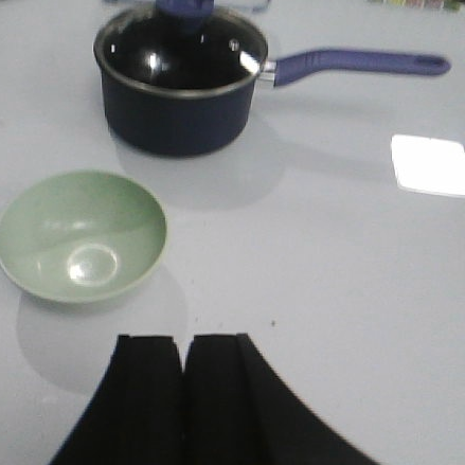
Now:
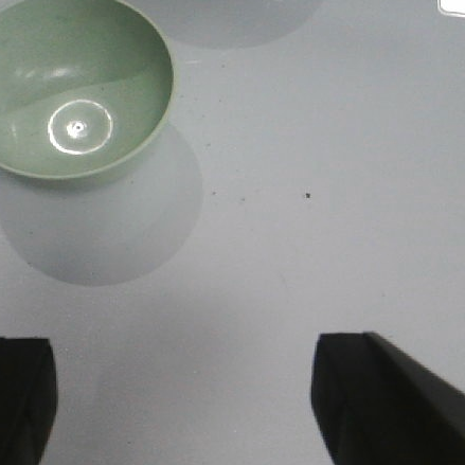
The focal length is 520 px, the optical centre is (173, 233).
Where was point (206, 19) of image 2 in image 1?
[192, 190]
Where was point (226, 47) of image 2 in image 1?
[207, 210]
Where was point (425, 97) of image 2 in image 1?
[364, 252]
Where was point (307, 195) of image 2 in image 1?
[273, 323]
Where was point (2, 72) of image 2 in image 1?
[34, 223]
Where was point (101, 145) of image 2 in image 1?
[107, 279]
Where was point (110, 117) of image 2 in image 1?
[115, 258]
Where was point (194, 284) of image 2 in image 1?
hidden
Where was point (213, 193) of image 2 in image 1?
[196, 320]
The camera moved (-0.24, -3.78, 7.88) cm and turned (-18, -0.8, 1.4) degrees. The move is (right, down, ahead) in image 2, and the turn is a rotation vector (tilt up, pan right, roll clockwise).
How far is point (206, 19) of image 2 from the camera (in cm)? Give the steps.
In image 1: (192, 190)
Lens distortion: small
With the camera's turn undone = (192, 190) rotated by (18, 0.8, -1.4) degrees = (198, 15)
Disparity in x = 198 - 206 = -8 px, too small to triangulate
Depth ≈ 40.5 cm
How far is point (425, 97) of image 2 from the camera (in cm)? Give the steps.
In image 1: (364, 252)
Lens distortion: small
With the camera's turn undone = (364, 252) rotated by (18, 0.8, -1.4) degrees = (379, 79)
Disparity in x = 379 - 425 = -46 px
Pixels from centre = 379 - 173 = 206 px
Depth = (focal length · move right - pixels from centre · move ahead) / disparity = (520 · (-0.24) - 206 · 7.88) / (-46) = (-124.8 - 1623.28) / (-46) = -1748.08 / (-46) = 38.0 cm
